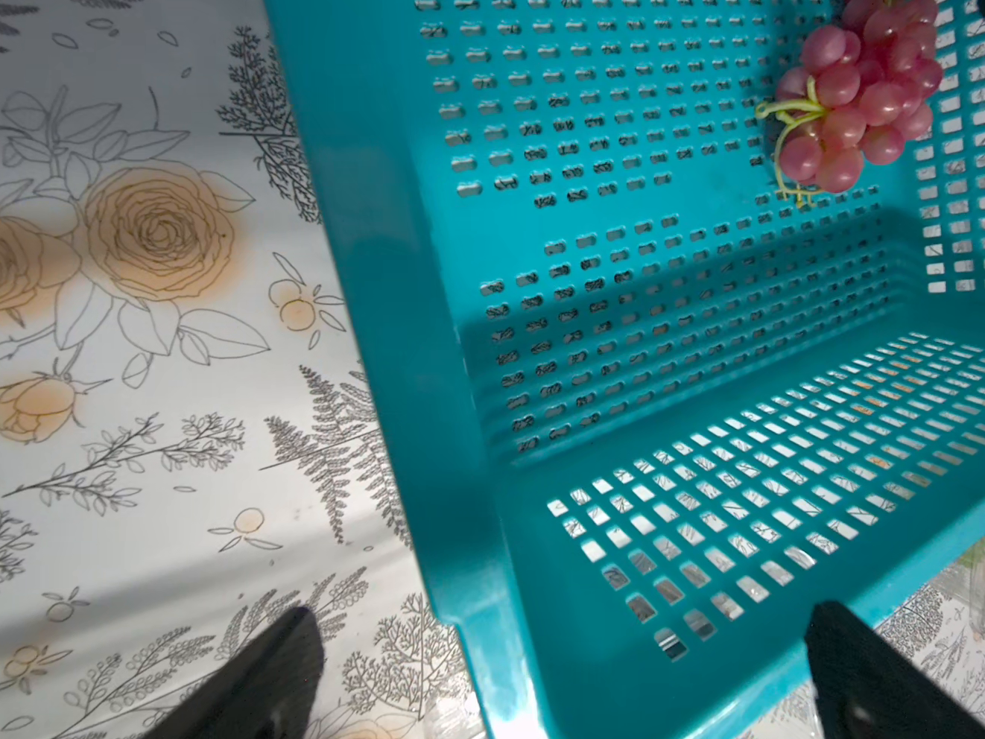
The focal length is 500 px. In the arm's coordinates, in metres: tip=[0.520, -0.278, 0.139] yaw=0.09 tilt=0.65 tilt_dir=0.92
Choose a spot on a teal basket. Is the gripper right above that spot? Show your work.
Teal basket: at (721, 404)
Where the gripper would land: (520, 585)
Gap right in the image ~ 0.139 m
Gap up in the image ~ 0.021 m
Image right, in the arm's axes = (cos(yaw), sin(yaw)) = (cos(0.09), sin(0.09)) = (0.996, 0.090)
Image up, in the arm's axes = (-sin(yaw), cos(yaw)) = (-0.090, 0.996)
Move = gap right * image right + gap up * image up = 0.139 * (0.996, 0.090) + 0.021 * (-0.090, 0.996) = (0.137, 0.033) m
New position = tip + move = (0.520, -0.278) + (0.137, 0.033) = (0.657, -0.245) m
Distance to move = sqrt(0.137**2 + 0.033**2) = 0.141 m
Lined up (within 0.02 m)? 0.141 >= 0.02, so no
